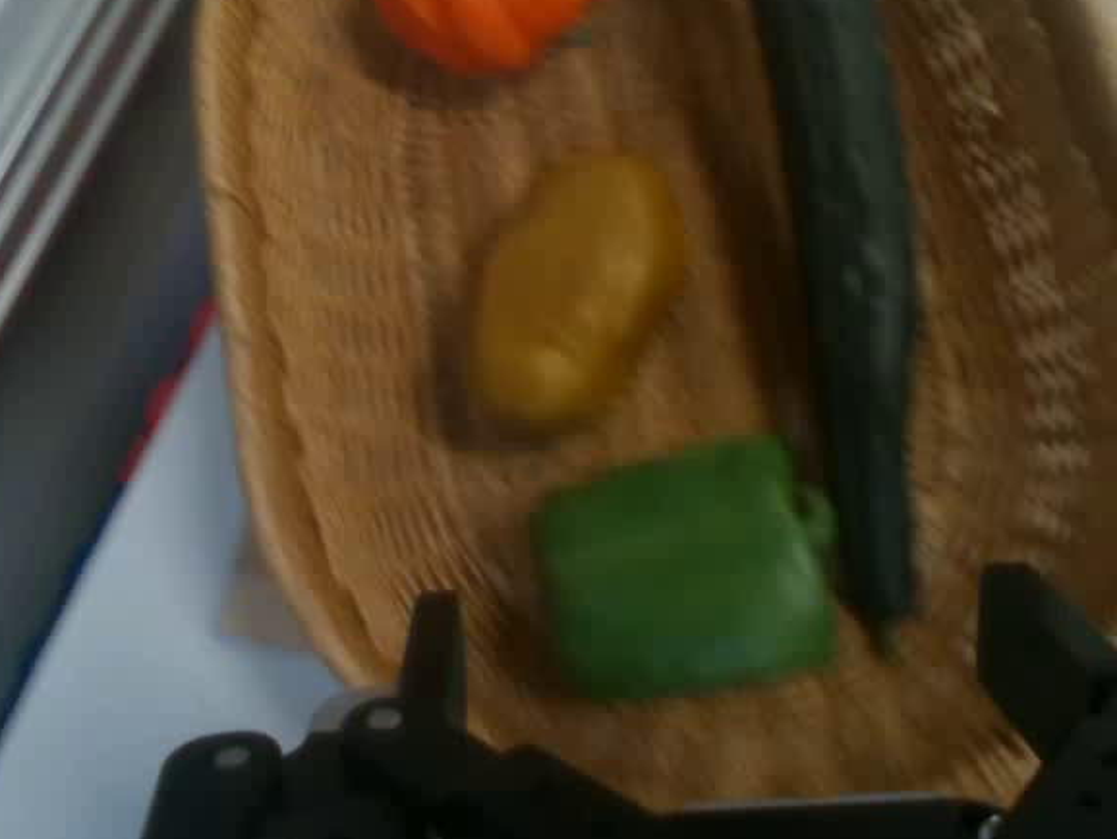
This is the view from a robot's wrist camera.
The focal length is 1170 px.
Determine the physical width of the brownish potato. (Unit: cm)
5.4
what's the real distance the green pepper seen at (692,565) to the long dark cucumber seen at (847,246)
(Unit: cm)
10.1
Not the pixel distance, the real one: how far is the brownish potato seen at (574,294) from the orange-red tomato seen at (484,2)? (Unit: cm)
10.6
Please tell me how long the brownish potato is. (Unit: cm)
8.8
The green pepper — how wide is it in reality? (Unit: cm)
8.0
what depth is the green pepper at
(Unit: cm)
31.3
